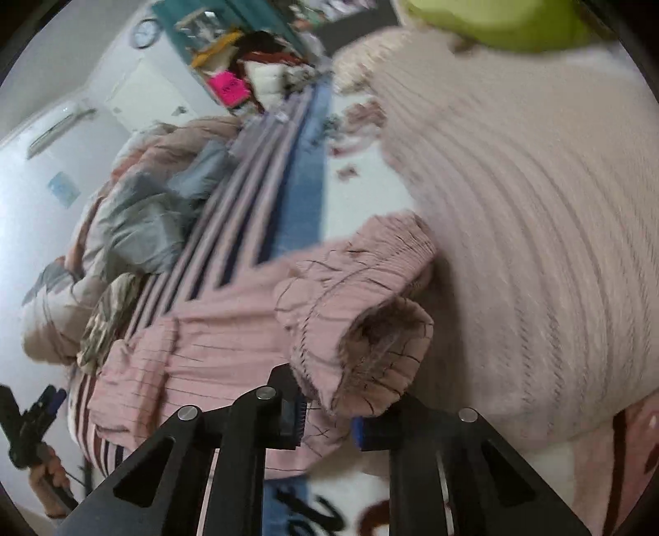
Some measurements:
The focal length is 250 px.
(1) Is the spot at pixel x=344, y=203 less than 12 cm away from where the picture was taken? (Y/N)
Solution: N
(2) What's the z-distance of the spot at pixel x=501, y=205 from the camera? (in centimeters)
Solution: About 9.2 cm
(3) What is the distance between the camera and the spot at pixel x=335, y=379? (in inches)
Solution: About 2.4 in
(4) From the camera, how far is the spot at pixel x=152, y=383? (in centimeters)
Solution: About 22.2 cm
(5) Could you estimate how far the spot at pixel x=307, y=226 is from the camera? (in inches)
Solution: About 11.7 in
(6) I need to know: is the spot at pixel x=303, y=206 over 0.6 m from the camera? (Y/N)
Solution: N
